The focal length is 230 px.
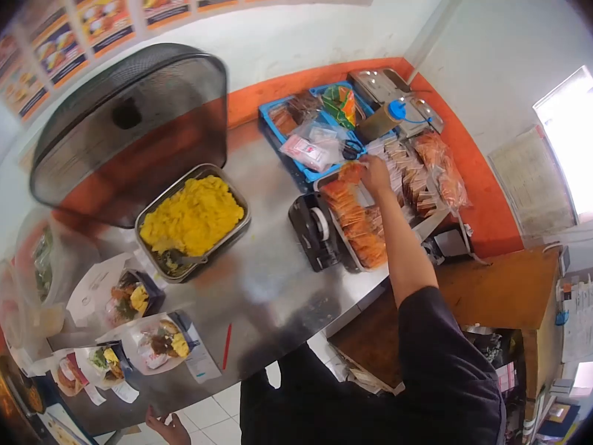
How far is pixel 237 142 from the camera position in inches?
31.32

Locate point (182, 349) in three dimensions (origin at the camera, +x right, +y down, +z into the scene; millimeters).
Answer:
(-292, 324, 464)

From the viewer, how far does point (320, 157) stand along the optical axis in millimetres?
630

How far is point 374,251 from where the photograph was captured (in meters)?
0.602

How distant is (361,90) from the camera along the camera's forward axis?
0.767 m

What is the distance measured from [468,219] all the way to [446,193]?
35.0 cm

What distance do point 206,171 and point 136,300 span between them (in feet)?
1.304

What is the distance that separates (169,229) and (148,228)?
6.4 centimetres

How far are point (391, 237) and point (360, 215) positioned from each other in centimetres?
19.7

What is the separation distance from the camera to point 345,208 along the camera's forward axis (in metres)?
0.609

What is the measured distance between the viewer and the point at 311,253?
0.581m

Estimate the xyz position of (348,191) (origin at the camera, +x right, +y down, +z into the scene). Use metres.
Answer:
(0.145, -0.087, 0.622)

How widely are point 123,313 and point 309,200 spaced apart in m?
0.598

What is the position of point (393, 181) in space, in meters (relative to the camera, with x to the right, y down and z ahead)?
(0.313, -0.133, 0.680)

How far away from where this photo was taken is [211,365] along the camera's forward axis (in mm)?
488

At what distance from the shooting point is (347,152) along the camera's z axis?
2.181 ft

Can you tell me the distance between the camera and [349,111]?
66.6 cm

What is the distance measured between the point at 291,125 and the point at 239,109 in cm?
17.9
